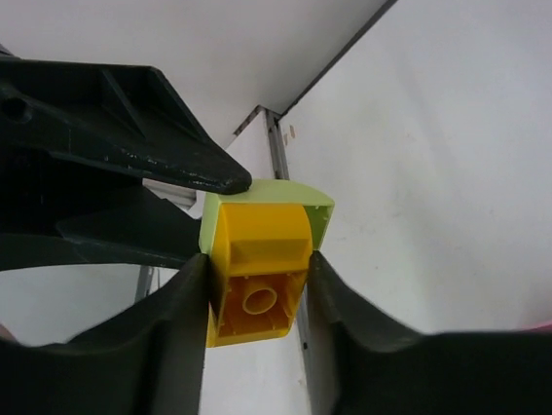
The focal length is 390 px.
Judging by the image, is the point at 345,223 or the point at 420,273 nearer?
the point at 420,273

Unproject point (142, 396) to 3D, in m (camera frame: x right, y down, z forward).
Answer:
(-0.022, 0.031, 0.063)

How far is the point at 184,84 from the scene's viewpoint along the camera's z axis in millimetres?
698

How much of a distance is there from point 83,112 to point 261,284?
0.10 metres

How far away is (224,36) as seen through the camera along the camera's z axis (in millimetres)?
627

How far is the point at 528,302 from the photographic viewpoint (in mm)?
313

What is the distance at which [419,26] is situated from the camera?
47.6cm

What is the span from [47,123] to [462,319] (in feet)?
1.18

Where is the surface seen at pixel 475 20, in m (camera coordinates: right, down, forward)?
(0.216, -0.202, 0.414)

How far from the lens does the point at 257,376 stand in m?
0.57

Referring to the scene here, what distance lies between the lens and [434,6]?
1.521ft

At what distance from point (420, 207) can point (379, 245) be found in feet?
0.21

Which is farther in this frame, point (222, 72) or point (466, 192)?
point (222, 72)

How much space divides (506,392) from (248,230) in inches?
4.01

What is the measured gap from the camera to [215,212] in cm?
13.8

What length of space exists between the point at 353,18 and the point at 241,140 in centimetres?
30.5

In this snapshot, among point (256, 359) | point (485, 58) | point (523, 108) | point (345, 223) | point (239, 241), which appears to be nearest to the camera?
point (239, 241)

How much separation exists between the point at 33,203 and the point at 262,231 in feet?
0.36

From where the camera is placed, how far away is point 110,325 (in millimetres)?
81

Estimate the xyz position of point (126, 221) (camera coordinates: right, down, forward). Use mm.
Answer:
(-65, 6, 167)

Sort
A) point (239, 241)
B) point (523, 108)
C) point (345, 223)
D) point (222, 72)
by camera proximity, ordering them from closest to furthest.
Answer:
point (239, 241), point (523, 108), point (345, 223), point (222, 72)

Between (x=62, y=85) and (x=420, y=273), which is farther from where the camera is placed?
(x=420, y=273)

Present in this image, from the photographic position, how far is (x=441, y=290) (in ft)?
1.23
